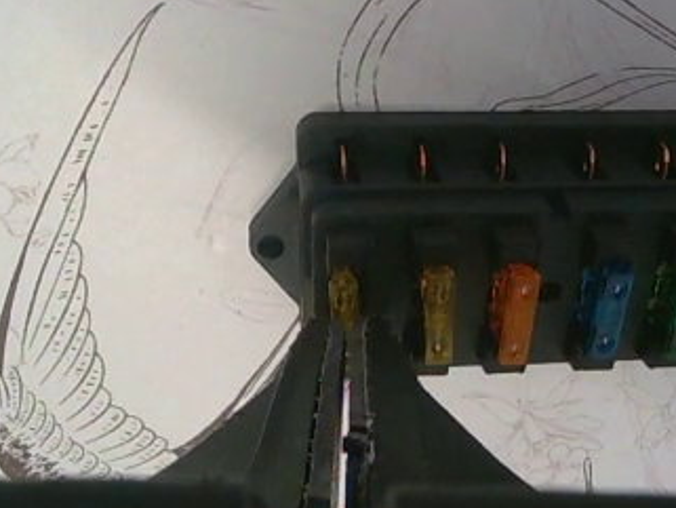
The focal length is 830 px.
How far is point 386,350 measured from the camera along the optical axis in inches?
4.74

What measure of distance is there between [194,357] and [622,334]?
95 mm

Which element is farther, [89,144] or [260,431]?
[89,144]

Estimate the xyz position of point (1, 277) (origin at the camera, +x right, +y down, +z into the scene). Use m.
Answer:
(-0.073, 0.005, 0.180)

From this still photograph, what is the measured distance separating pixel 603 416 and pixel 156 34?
0.142 m

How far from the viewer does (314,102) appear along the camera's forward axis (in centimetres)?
16.5

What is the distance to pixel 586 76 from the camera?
0.165 m

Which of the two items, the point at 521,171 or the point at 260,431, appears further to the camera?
the point at 521,171

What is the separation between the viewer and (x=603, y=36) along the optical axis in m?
0.161

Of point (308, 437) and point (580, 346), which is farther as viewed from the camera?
point (580, 346)

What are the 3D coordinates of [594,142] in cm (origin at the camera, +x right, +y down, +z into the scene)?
(5.0, -2.2, 16.1)

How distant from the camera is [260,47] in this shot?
15.9cm

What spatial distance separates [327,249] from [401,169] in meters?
0.024

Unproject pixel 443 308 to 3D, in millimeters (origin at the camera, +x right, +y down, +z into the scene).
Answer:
(19, 10, 148)

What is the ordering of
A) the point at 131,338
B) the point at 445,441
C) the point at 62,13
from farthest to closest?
the point at 131,338 → the point at 62,13 → the point at 445,441

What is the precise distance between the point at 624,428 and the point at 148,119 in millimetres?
141

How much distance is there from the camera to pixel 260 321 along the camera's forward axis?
0.190m

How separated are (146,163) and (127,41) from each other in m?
0.025

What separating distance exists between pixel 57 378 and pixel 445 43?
116 mm

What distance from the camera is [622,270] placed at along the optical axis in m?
0.147

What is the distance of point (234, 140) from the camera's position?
6.60 inches

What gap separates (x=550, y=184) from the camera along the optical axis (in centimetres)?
15.5

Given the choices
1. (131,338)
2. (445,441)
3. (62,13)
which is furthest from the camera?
(131,338)
